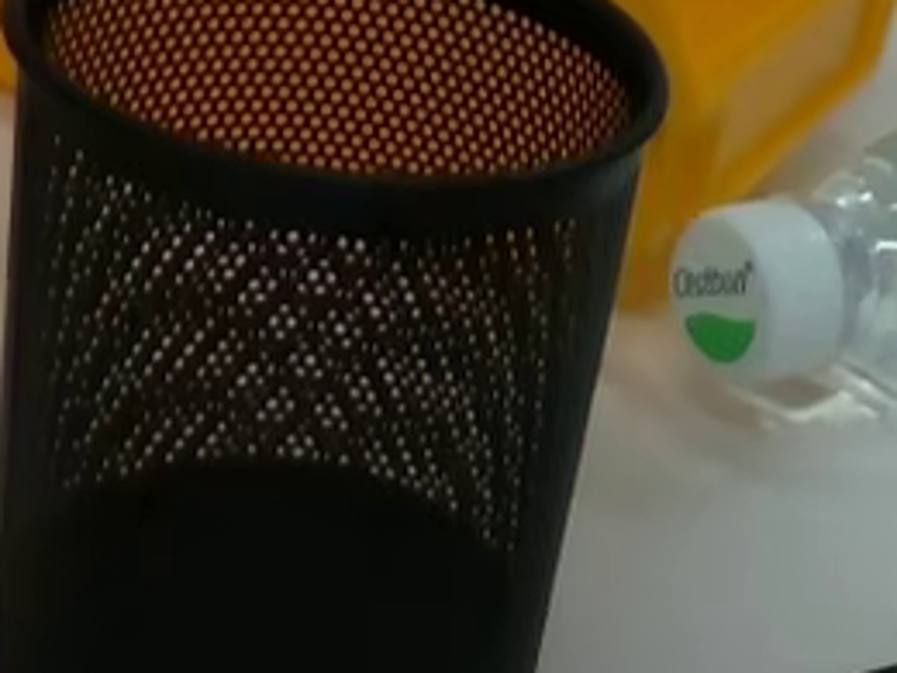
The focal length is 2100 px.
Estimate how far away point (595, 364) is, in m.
0.28
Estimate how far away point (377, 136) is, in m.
0.31
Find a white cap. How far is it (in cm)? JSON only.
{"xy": [760, 308], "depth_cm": 36.4}
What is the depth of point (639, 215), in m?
0.39
